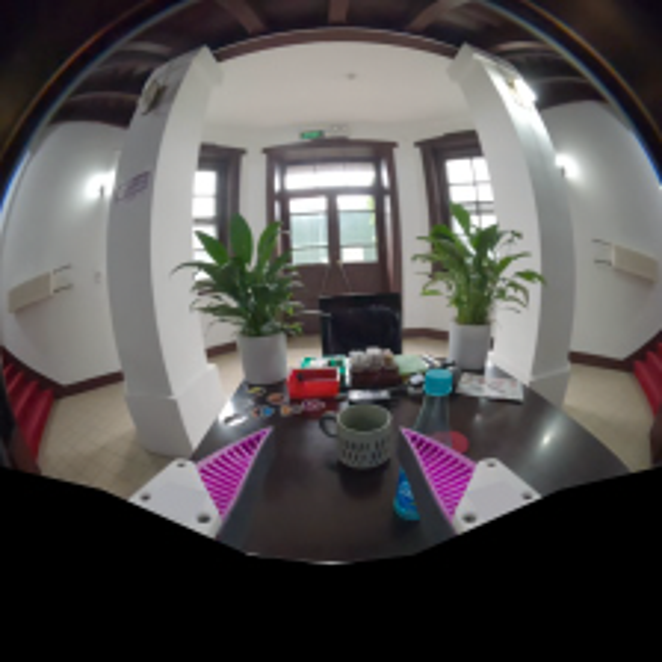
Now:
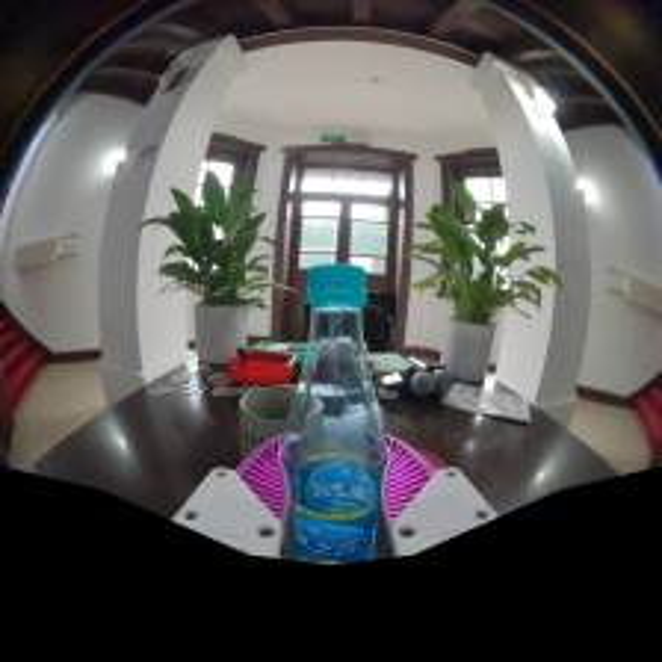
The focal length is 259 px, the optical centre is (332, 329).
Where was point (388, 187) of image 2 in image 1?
[371, 176]
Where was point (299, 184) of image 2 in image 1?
[284, 183]
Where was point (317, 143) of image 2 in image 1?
[297, 140]
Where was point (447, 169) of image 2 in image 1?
[428, 154]
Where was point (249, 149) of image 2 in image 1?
[230, 154]
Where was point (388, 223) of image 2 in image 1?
[375, 211]
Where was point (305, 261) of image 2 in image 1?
[298, 258]
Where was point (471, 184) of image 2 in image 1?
[452, 166]
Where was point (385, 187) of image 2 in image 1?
[368, 176]
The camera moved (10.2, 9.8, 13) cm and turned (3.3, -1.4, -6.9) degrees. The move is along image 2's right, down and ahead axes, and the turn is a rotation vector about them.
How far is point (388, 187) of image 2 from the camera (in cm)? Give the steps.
Same point in image 1: (371, 176)
Lens distortion: too large to triangulate
Depth: about 344.4 cm
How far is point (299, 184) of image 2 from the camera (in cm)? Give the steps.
Same point in image 1: (284, 183)
Lens distortion: too large to triangulate
Depth: about 347.0 cm
